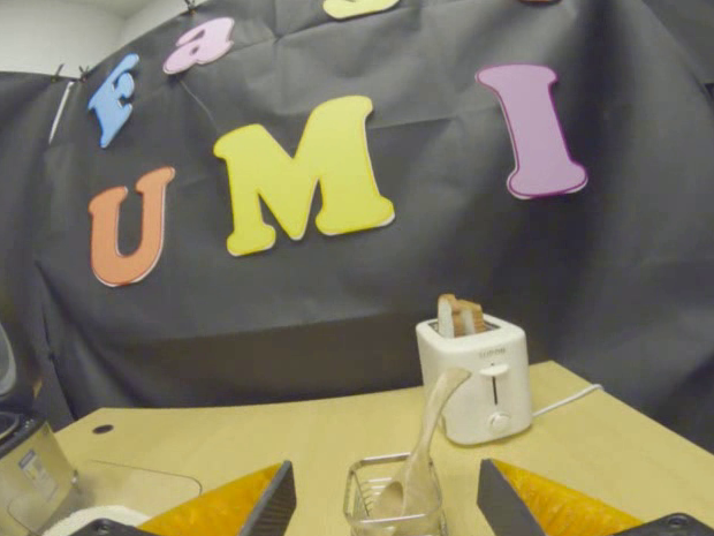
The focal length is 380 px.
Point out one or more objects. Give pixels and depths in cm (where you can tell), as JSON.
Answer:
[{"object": "wooden spoon", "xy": [427, 432]}, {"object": "chopstick holder", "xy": [396, 527], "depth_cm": 21.3}, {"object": "tabletop", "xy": [291, 432], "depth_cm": 57.6}]

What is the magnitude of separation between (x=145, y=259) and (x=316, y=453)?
0.672 metres

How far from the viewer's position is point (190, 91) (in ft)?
2.783

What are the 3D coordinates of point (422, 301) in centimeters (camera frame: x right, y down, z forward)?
(11.9, 6.6, 67.9)

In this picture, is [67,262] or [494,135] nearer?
[494,135]

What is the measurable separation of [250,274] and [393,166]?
1.223ft

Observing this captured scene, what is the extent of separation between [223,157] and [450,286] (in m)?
0.585

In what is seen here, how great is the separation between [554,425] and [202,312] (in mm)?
725

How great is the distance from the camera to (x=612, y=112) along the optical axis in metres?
0.558

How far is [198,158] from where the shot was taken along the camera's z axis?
2.701 feet

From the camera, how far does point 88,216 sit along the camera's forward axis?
90.8 centimetres

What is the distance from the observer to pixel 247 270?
76.6 cm

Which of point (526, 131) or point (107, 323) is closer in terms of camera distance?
point (526, 131)

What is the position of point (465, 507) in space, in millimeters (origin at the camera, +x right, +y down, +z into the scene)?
(108, 266, 293)

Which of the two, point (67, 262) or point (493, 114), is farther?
point (67, 262)

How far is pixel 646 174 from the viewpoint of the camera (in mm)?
545

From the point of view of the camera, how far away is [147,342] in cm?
81.6

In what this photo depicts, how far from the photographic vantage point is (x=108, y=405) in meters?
0.869
